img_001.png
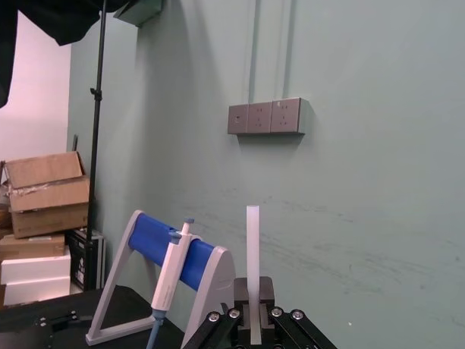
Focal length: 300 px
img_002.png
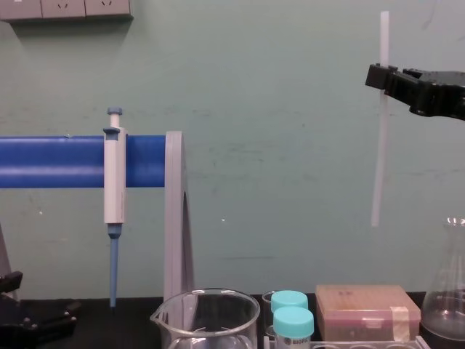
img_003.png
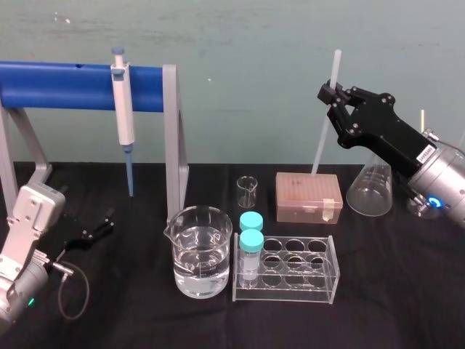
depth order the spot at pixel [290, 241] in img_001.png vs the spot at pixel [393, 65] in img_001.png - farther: spot at pixel [290, 241] in img_001.png
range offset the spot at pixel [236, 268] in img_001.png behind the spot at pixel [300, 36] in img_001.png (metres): 0.13
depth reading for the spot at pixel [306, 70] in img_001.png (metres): 0.78
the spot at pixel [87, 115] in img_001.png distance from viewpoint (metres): 2.10
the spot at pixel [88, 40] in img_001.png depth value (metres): 2.15
